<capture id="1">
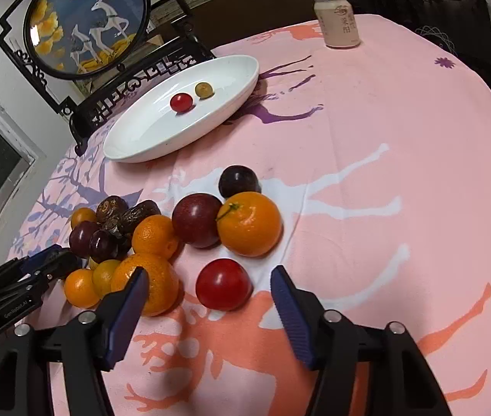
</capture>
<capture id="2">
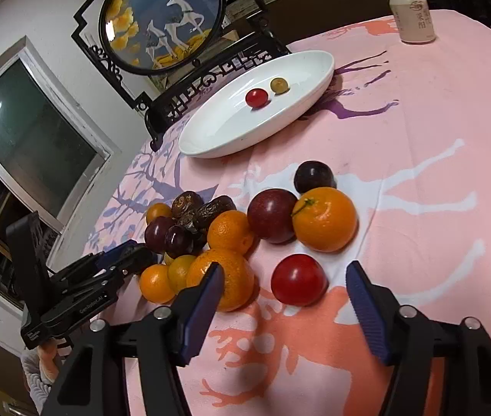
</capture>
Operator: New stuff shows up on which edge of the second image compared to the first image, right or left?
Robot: Left.
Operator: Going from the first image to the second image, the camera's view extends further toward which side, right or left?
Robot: Left.
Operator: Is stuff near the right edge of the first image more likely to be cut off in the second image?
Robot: Yes.
